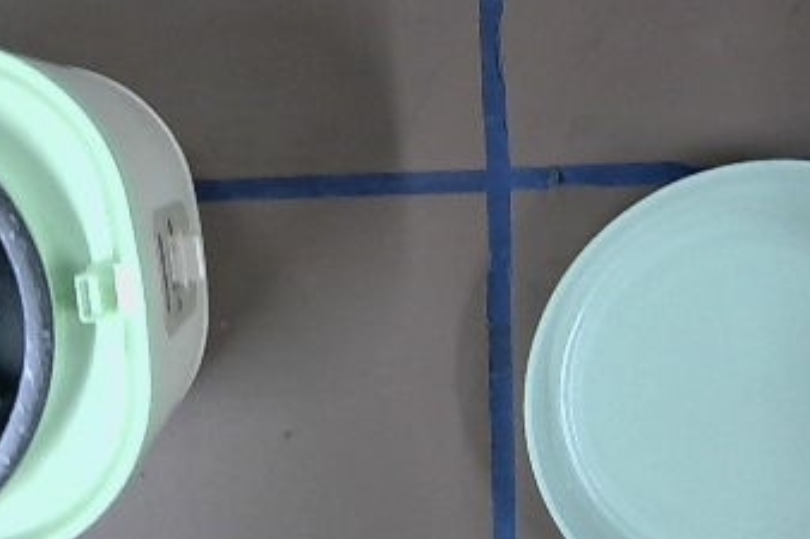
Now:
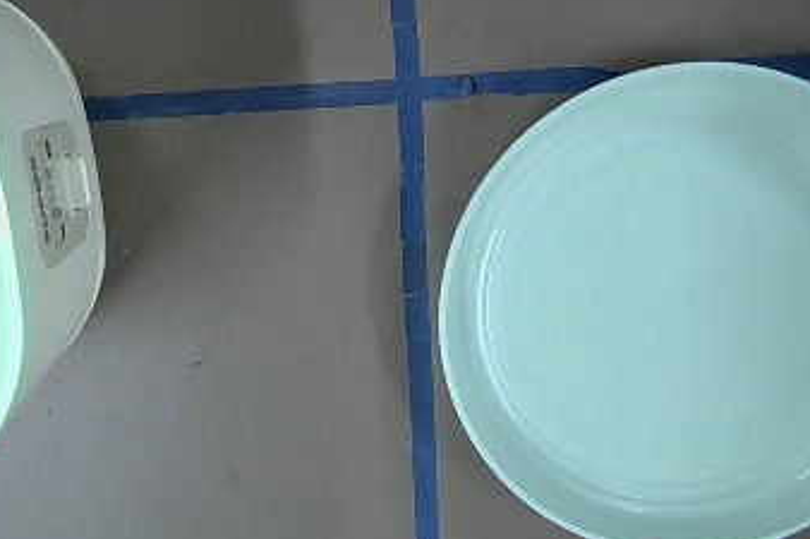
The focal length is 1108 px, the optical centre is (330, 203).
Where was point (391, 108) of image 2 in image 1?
[481, 197]
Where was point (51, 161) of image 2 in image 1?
[172, 238]
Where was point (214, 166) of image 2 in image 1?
[310, 246]
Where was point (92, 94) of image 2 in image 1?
[201, 177]
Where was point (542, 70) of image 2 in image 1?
[627, 164]
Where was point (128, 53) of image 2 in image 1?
[234, 139]
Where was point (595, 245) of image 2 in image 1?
[675, 333]
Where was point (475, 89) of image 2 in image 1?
[562, 181]
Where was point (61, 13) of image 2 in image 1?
[173, 100]
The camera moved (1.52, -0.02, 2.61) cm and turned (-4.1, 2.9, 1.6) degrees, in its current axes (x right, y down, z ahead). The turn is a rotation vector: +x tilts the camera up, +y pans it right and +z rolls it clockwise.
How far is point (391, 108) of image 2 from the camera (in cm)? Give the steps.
In image 1: (481, 197)
Lens distortion: small
Corrected for the turn = (481, 197) rotated by (4.1, -2.9, -1.6) degrees = (423, 114)
Disparity in x = 423 - 391 = 32 px
Pixels from centre = 423 - 330 = 93 px
Depth = (focal length * move right - pixels from centre * move ahead) / disparity = (1108 * 1.52 - 93 * 2.61) / 32 = (1684.16 - 242.73) / 32 = 1441.43 / 32 = 45.0 cm
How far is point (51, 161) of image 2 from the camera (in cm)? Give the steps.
In image 1: (172, 238)
Lens distortion: small
Corrected for the turn = (172, 238) rotated by (4.1, -2.9, -1.6) degrees = (114, 164)
Disparity in x = 114 - 51 = 63 px
Pixels from centre = 114 - 330 = -216 px
Depth = (focal length * move right - pixels from centre * move ahead) / disparity = (1108 * 1.52 - (-216) * 2.61) / 63 = (1684.16 - (-563.76)) / 63 = 2247.92 / 63 = 35.7 cm
